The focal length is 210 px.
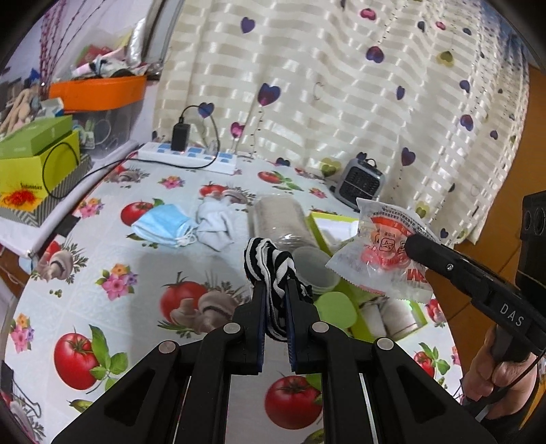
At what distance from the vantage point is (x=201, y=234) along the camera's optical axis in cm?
29.6

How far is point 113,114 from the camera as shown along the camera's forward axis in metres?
0.374

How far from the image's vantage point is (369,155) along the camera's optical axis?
0.625 m

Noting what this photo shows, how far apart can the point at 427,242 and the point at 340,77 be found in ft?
1.910

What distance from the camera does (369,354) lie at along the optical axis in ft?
0.211

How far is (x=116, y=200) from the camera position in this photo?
0.304 metres

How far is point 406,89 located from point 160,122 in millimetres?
778

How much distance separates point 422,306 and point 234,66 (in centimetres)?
72.6

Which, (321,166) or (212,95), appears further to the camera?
(321,166)

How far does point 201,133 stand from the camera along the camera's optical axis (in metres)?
0.539

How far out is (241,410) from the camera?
153 millimetres

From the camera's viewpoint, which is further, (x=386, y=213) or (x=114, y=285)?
(x=114, y=285)

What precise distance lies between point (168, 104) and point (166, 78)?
0.276 ft

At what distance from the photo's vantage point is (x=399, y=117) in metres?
0.525

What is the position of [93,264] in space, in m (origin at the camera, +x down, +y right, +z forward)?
(0.044, -0.242, 0.206)

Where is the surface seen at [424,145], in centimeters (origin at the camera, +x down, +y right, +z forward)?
(-28.7, 50.0, 51.8)

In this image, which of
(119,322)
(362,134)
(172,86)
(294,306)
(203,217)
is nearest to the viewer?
(294,306)

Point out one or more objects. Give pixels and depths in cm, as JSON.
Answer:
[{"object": "white sock", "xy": [215, 222], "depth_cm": 29.4}, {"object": "black-and-white striped cloth", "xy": [266, 260], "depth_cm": 12.5}, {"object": "table", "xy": [137, 266], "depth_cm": 23.5}, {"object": "blue face mask", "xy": [164, 224], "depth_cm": 27.2}]
